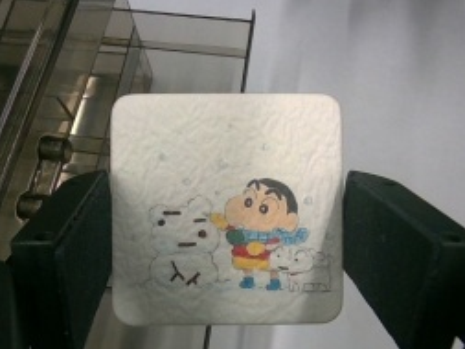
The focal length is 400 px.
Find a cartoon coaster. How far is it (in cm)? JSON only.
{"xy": [226, 168], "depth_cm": 9.5}
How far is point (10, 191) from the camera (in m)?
0.15
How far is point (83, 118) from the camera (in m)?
0.19
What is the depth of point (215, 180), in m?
0.10
